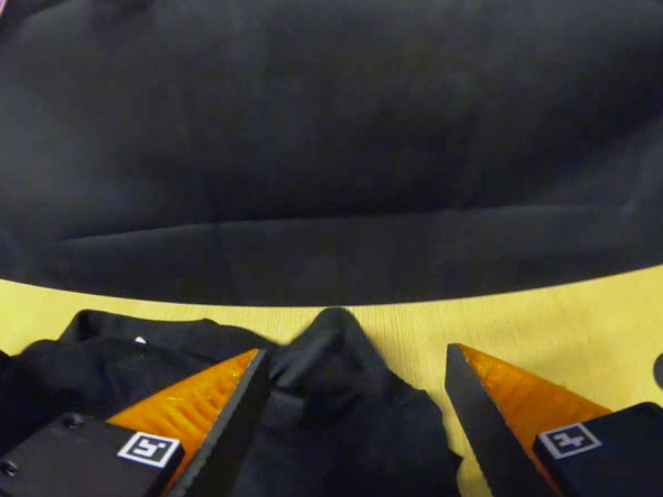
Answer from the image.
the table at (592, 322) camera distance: 9.7 inches
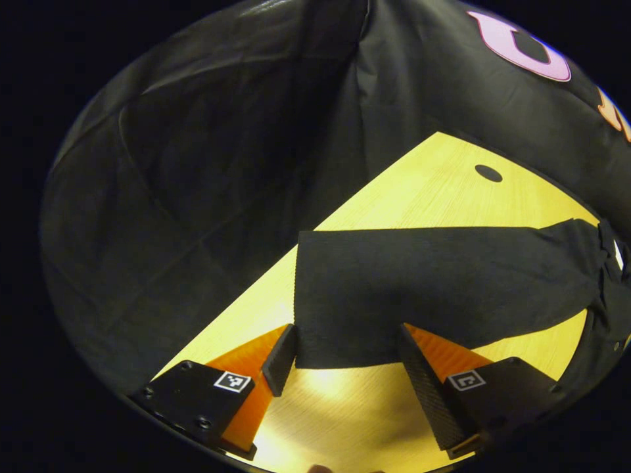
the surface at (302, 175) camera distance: 20.2 inches
